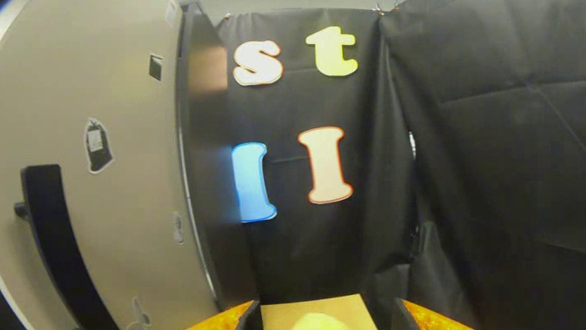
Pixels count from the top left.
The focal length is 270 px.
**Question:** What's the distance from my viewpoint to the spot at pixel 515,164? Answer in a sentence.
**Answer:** The distance between the lens and the spot at pixel 515,164 is 465 mm.

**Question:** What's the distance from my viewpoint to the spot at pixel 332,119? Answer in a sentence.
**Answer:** Looking through the camera, the spot at pixel 332,119 is about 999 mm away.

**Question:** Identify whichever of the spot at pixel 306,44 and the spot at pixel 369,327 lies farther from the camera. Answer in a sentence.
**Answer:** Ranking the spot at pixel 306,44 and the spot at pixel 369,327 by depth, the farther comes out as the spot at pixel 306,44.

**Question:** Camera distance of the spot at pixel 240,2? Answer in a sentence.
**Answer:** The picture puts the spot at pixel 240,2 at a depth of 952 mm.

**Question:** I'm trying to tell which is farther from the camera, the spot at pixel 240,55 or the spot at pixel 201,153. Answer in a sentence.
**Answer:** Between the spot at pixel 240,55 and the spot at pixel 201,153, the one lying at greater depth is the spot at pixel 240,55.

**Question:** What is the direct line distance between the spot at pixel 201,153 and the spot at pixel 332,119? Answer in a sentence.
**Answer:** The spot at pixel 201,153 and the spot at pixel 332,119 sit about 659 mm from each other.

